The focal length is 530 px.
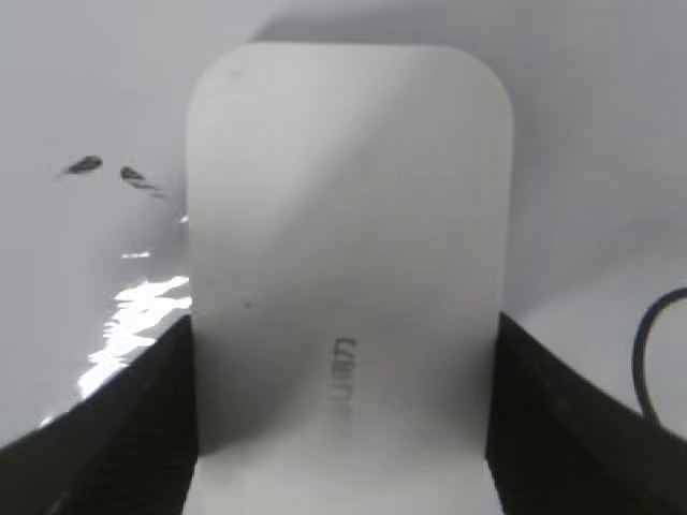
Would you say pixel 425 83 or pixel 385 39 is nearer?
pixel 425 83

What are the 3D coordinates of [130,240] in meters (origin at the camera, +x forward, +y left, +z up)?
(0.143, 0.058, -0.001)

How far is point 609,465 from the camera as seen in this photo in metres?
0.066

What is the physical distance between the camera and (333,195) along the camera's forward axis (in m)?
0.100

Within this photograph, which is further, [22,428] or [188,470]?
[22,428]

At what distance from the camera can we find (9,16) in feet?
0.426

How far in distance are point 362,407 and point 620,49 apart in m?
0.113

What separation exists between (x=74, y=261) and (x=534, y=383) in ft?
0.396

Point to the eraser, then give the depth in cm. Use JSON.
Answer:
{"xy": [349, 247], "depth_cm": 10.2}

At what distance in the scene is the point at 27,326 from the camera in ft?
0.491

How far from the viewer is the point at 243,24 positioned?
131 mm

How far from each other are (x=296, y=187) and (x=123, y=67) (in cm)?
6.5

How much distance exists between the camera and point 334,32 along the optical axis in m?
0.134

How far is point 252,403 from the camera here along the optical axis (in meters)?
0.106

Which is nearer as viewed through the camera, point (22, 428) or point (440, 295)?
point (440, 295)

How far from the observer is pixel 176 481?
0.313ft

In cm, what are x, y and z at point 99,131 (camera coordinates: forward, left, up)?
(13.6, 6.3, 2.7)

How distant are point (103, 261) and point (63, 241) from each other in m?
0.011
